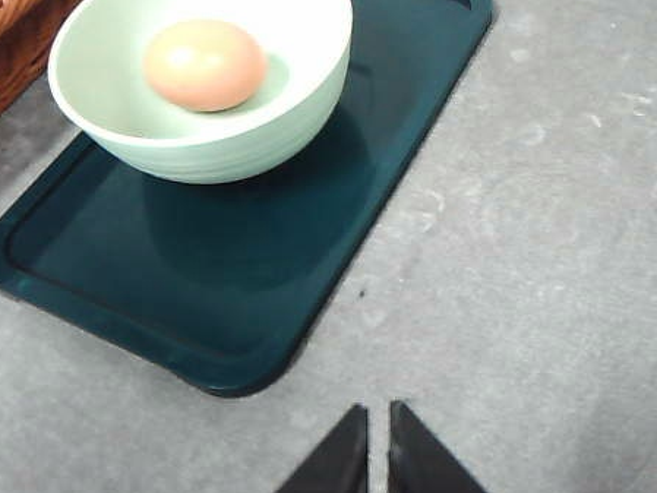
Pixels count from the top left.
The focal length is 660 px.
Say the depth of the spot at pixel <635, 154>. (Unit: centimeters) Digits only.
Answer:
30.3
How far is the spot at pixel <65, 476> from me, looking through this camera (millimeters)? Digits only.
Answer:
261
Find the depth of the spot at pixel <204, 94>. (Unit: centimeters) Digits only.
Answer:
31.7
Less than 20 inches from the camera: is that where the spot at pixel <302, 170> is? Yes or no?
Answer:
yes
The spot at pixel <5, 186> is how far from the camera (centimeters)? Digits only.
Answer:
35.1
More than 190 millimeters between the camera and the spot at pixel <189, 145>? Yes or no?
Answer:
yes
